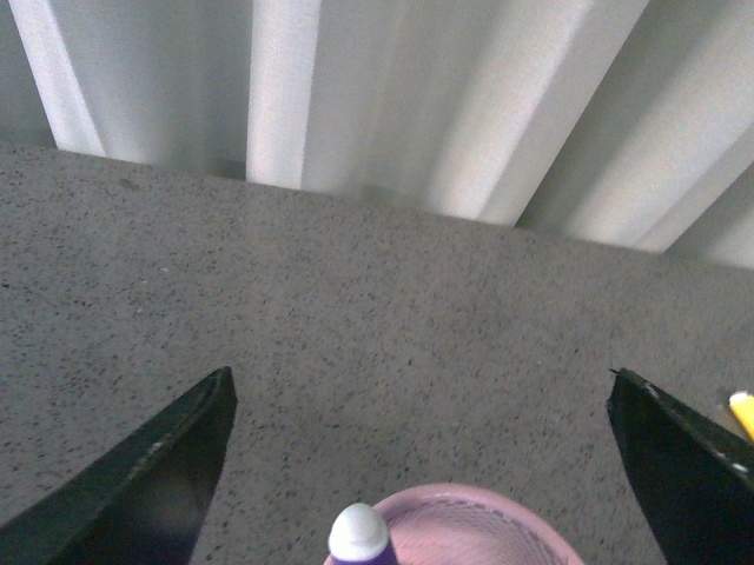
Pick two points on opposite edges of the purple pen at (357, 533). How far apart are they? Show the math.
Physical size ≈ 1.4 cm
Endpoints: (330, 533), (388, 533)
Size in pixels = 388 - 330 = 58 px
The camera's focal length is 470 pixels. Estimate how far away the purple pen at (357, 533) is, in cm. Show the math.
Distance from the camera = focal length · physical size / size in pixels = 470 · 1.4 / 58 = 11.3 cm
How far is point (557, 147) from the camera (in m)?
0.377
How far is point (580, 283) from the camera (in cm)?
38.9
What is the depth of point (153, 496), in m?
0.069
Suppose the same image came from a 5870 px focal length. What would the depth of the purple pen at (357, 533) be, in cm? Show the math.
Distance from the camera = focal length · physical size / size in pixels = 5870 · 1.4 / 58 = 141.7 cm
